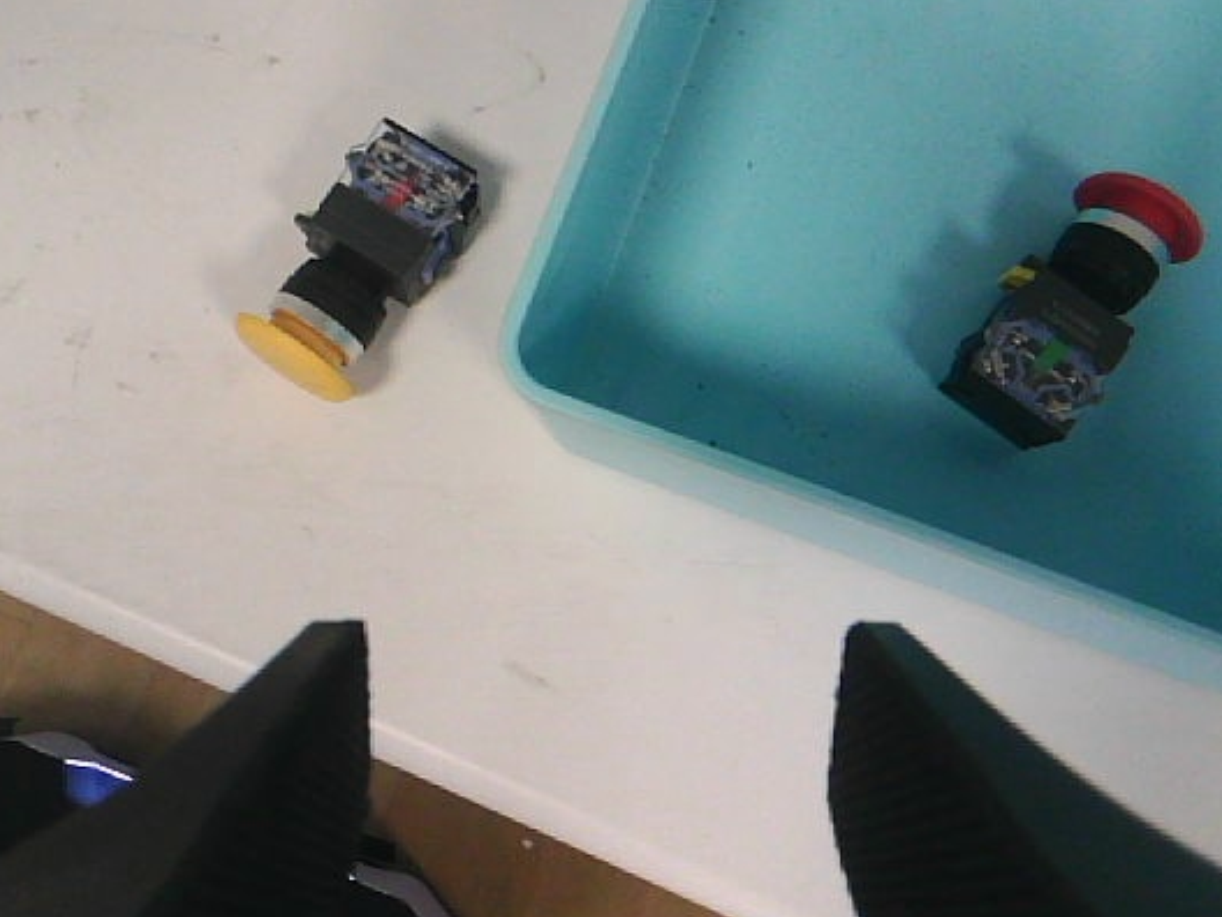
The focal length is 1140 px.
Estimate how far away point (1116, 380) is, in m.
0.347
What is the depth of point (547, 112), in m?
0.361
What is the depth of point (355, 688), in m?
0.101
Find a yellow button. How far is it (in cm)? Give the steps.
Position in the image: (262, 334)
Opposite edges: (236, 318), (348, 398)
Size in the image = √((348 - 236)² + (398 - 318)²) = 138 px
Physical size ≈ 3.8 cm
Depth = focal length × physical size / size in the image = 1140 × 3.8 / 138 = 31.4 cm
